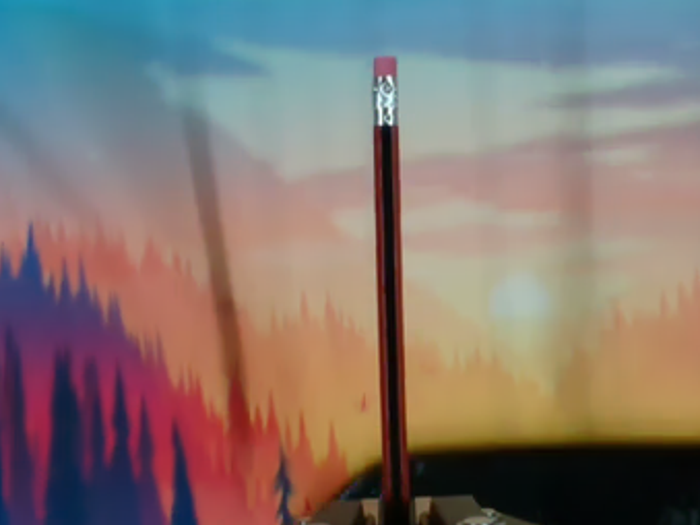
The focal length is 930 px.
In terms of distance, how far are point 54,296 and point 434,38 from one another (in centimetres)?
16.8

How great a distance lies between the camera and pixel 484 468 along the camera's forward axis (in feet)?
1.09

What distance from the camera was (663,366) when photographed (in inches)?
13.27

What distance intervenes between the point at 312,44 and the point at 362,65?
1.9 centimetres

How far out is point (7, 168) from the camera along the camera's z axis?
1.145 ft

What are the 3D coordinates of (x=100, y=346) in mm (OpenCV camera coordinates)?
(-92, 31, 350)

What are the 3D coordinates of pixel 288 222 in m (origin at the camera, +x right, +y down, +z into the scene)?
(-0.023, -0.015, 0.344)

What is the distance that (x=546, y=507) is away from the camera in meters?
0.33

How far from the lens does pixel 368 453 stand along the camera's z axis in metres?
0.34

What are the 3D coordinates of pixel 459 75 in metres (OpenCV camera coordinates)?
(0.040, -0.068, 0.338)

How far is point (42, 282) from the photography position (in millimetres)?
350

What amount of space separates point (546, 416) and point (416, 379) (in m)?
0.05

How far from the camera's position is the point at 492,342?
13.44 inches

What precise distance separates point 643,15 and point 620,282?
0.317 feet

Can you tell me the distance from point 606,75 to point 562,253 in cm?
6.6

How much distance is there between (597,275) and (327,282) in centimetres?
10.0

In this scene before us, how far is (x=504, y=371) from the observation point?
34.1 cm

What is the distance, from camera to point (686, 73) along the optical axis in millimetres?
332
